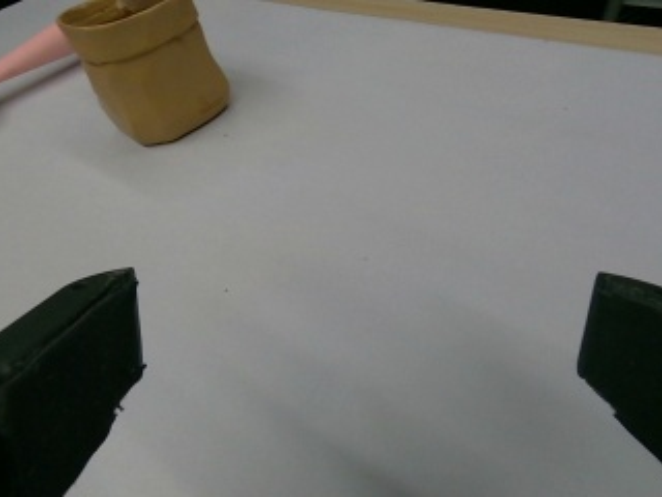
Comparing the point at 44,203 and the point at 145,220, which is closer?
the point at 145,220

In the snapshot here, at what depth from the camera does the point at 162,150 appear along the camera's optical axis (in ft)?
0.943

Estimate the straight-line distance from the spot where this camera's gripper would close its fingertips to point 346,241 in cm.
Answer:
10.3

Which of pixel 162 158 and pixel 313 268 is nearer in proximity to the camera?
pixel 313 268

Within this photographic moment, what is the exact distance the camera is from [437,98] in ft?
0.957

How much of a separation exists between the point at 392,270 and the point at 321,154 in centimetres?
9.7

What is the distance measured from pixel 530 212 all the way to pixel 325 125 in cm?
13.5

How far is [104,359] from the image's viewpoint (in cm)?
7.2

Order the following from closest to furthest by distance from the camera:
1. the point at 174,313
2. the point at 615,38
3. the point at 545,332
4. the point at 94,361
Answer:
the point at 94,361, the point at 545,332, the point at 174,313, the point at 615,38

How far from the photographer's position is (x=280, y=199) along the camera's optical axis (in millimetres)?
241

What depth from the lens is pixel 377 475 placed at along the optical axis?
5.68 inches

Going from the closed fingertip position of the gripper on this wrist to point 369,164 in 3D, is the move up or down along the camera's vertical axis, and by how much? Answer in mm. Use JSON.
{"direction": "up", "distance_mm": 53}

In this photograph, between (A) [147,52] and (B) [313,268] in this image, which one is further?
(A) [147,52]

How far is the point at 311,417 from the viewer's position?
15.9 cm

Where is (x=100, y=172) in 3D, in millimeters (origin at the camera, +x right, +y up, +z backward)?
(-146, 48, -279)

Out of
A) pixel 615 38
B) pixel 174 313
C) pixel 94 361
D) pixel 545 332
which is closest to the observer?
pixel 94 361

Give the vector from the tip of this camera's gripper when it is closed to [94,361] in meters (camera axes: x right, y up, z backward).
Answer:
(-0.042, -0.011, 0.043)

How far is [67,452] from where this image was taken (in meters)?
0.064

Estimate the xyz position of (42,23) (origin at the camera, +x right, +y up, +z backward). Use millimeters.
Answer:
(-323, 252, -487)

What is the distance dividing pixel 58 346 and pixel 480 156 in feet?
0.751

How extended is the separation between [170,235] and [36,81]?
27.3 cm

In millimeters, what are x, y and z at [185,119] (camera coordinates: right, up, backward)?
(-93, 83, -284)

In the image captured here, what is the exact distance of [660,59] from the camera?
29.4cm

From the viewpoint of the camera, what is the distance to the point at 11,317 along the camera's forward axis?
8.11 inches

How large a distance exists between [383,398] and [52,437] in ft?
0.389

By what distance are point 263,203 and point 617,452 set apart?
18.1 cm

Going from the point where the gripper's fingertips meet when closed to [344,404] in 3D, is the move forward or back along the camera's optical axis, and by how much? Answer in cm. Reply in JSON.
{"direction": "forward", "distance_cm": 4.9}
